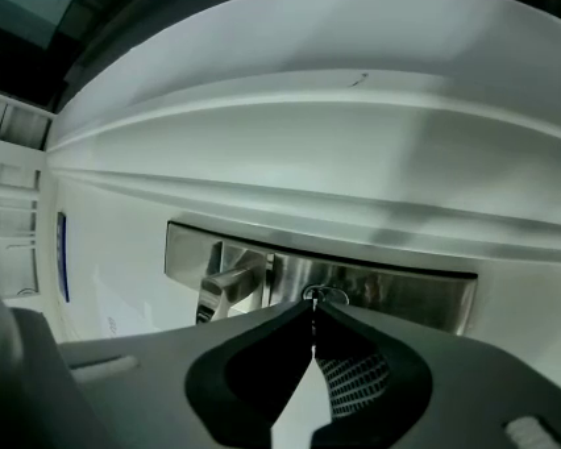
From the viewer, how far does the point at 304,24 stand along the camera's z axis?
0.440 ft

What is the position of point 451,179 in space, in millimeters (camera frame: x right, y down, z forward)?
(100, -25, 89)

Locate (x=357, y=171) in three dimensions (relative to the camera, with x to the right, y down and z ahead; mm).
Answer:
(47, -33, 114)

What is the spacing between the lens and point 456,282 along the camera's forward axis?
115 mm

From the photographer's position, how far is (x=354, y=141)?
10.9 centimetres

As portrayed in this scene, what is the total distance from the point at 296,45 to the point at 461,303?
0.262 metres

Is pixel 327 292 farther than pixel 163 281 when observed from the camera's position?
No

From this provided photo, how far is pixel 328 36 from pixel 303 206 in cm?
15.1

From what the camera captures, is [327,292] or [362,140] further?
[327,292]

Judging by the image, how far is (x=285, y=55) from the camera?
142mm

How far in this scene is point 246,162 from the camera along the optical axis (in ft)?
0.478

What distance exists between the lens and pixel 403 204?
107 millimetres

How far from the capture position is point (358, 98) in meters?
0.100

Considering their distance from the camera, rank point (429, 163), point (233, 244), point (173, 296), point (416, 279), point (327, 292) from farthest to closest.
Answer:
1. point (173, 296)
2. point (233, 244)
3. point (327, 292)
4. point (416, 279)
5. point (429, 163)

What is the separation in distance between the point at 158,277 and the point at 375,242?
10.90 inches

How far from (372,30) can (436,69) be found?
65mm

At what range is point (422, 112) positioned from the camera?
0.284 ft

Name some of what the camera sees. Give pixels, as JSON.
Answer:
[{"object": "small metal key", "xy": [312, 299]}]
